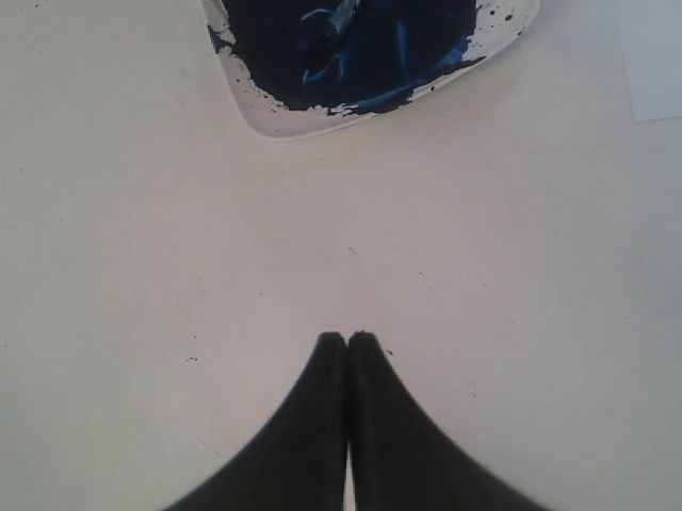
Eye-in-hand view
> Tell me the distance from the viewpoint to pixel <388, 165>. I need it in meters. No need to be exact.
roughly 0.39 meters
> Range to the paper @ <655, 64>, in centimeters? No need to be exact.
roughly 36 centimeters
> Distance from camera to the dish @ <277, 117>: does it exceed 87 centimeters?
no
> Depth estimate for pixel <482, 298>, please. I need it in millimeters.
roughly 356 millimeters
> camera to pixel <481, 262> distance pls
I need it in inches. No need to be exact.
roughly 14 inches
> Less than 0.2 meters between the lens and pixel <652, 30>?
no
